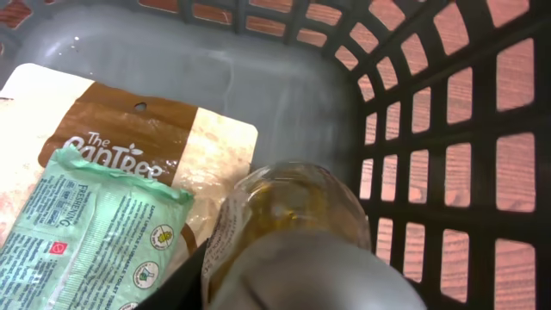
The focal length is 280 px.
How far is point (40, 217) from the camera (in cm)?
12.9
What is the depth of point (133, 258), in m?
0.14
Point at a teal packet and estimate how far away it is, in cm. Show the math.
Position in the image: (87, 252)
Edges: (16, 219), (161, 277)
Size in the image = √((161 − 16)² + (277 − 219)²) = 156 px
True size ≈ 7.1 cm
Distance = focal length × true size / size in the image = 280 × 7.1 / 156 = 12.7 cm
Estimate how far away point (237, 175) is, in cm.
18.8
